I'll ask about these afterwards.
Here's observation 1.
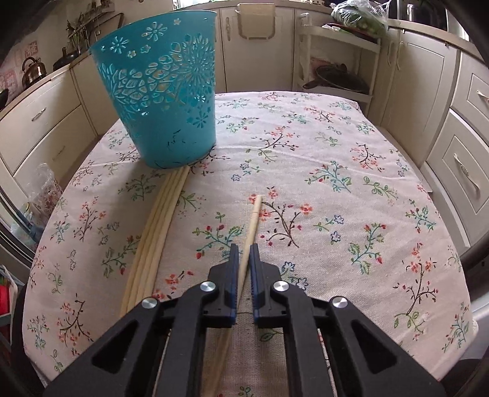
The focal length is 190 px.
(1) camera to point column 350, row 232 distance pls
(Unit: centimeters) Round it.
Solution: 13
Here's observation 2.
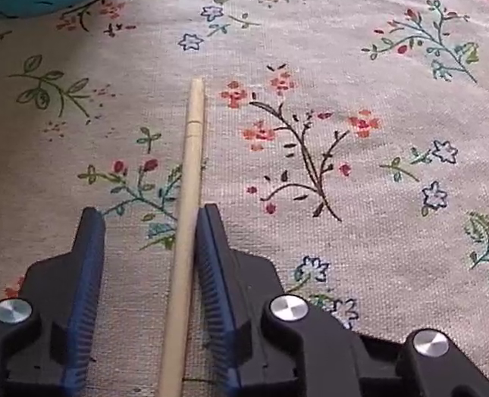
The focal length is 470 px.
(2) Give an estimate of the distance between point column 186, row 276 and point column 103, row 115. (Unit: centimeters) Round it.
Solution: 6
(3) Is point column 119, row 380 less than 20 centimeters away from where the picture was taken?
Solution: Yep
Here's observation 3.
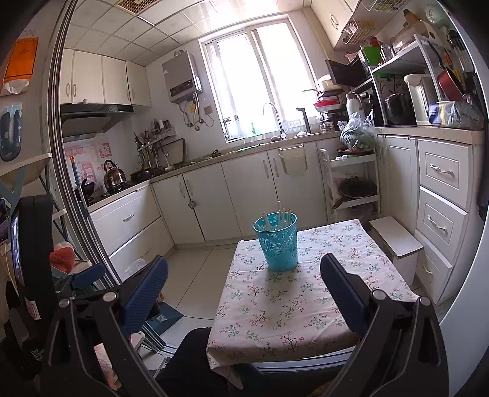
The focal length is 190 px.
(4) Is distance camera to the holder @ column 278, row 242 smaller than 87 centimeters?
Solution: Yep
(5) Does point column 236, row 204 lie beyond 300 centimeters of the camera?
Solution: Nope
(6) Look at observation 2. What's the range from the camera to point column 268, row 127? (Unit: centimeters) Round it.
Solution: 15
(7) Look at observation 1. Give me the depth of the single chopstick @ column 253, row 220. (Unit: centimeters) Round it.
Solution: 15
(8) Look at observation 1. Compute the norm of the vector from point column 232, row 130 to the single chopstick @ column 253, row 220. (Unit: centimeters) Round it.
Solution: 14
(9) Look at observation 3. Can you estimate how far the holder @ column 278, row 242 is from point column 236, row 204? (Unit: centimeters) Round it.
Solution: 103
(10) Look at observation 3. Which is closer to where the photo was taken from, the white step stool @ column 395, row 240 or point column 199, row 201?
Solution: white step stool @ column 395, row 240
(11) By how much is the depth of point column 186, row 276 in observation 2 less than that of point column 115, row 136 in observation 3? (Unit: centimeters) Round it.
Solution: 161
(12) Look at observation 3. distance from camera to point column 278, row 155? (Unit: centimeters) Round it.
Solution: 131
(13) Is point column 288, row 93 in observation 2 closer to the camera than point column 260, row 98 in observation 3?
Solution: Yep
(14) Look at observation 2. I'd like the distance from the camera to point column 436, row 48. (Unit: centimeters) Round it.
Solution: 17
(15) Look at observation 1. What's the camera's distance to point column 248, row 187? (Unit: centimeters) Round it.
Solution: 17
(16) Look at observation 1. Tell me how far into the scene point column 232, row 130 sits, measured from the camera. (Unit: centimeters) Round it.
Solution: 24
